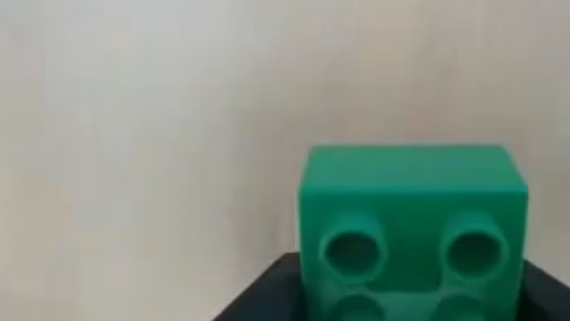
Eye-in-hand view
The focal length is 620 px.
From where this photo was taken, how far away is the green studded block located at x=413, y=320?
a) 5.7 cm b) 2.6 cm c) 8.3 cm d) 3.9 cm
c
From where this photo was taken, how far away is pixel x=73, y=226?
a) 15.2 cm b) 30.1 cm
a
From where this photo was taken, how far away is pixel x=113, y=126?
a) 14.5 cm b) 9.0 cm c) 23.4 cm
a
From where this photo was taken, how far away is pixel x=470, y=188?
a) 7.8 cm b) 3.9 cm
a
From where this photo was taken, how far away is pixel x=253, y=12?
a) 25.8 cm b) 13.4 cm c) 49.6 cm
b
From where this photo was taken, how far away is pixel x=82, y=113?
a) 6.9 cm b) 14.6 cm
b
